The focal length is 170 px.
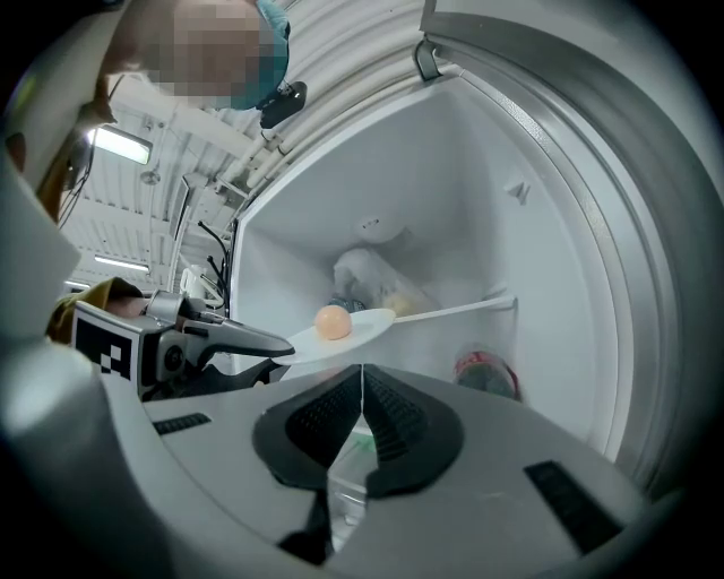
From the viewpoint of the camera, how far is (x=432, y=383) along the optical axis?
0.253 ft

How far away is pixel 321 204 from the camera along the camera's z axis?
0.280 m

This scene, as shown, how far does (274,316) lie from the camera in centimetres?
32.4

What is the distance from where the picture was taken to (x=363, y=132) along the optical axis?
16.9cm

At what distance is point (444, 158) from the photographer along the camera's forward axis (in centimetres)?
20.2

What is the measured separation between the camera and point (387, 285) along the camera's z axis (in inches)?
17.14

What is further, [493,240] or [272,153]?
[272,153]

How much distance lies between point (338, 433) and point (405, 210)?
0.347 m

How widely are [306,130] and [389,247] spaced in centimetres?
112.8

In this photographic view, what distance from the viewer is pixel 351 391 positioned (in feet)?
0.305

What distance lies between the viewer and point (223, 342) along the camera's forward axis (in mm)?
124

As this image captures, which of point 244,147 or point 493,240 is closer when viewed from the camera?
point 493,240

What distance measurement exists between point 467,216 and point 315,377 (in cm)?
41.6

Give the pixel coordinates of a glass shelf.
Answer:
[474,305]

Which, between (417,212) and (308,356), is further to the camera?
(417,212)

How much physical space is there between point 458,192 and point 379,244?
0.718 ft

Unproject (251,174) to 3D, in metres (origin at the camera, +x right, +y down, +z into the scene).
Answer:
(-0.967, -0.968, 1.185)

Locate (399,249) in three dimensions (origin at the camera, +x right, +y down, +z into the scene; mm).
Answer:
(104, -101, 466)
